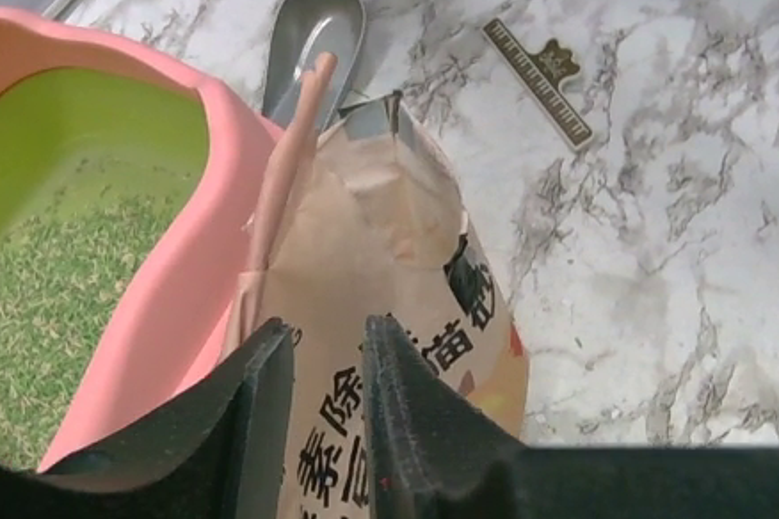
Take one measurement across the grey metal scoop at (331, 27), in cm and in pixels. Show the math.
Actual size ≈ 8.1 cm
Edge pixels: (276, 18), (364, 33)
Apparent size = sqrt((364 - 276)^2 + (33 - 18)^2) = 89 px
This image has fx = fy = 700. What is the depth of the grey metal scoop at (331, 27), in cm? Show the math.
Depth = focal length * actual size / apparent size = 700 * 8.1 / 89 = 63.7 cm
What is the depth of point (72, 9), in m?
0.689
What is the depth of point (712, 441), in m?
0.415
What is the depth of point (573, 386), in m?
0.443
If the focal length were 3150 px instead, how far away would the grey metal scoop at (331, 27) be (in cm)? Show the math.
Depth = focal length * actual size / apparent size = 3150 * 8.1 / 89 = 286.7 cm
